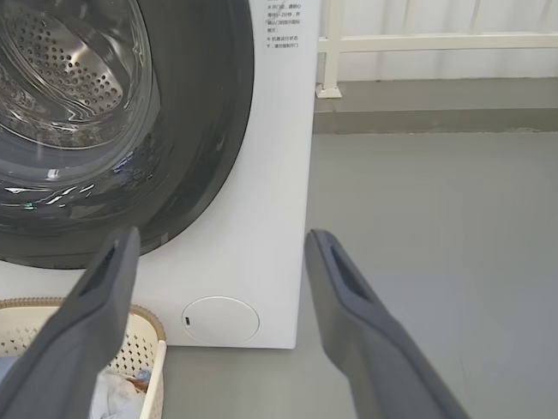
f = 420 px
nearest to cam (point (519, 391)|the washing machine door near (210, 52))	the washing machine door near (210, 52)
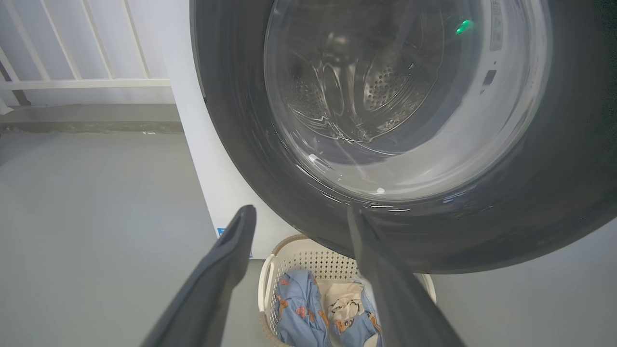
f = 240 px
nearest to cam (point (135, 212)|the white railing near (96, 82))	point (135, 212)
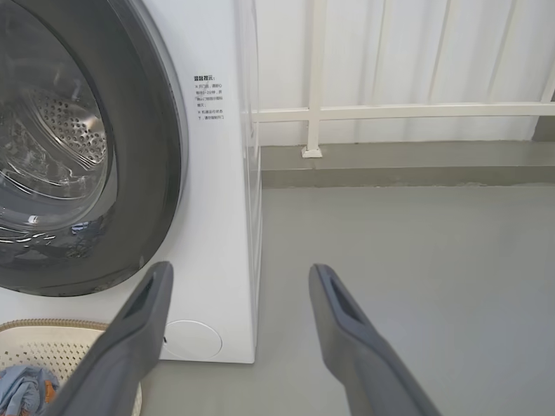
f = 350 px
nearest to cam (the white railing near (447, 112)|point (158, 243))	point (158, 243)
